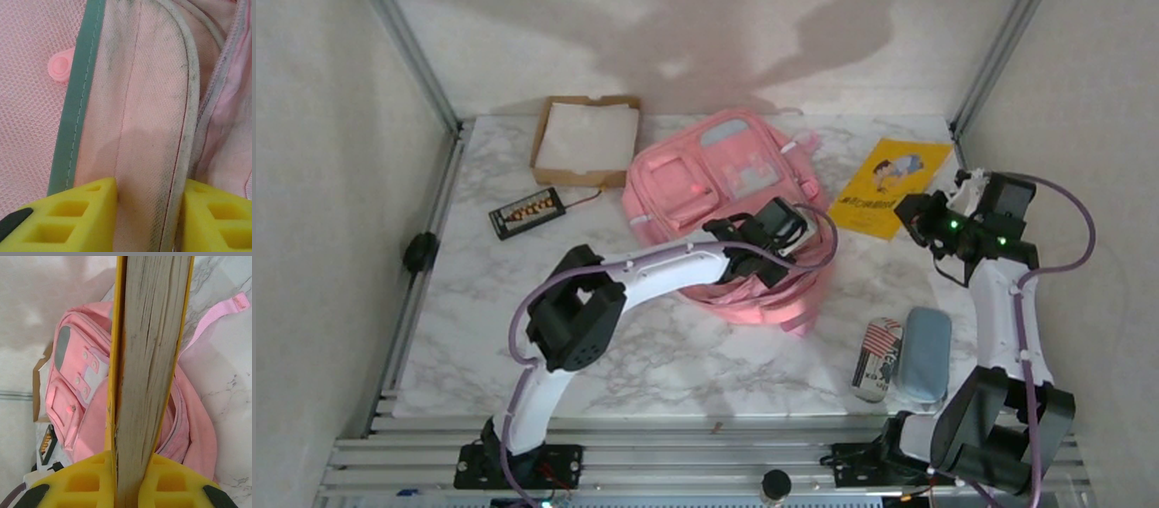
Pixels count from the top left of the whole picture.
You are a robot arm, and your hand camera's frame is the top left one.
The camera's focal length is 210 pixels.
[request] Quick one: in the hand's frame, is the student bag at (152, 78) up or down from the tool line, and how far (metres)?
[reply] Up: 0.049 m
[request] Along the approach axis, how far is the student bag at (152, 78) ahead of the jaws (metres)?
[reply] 0.011 m
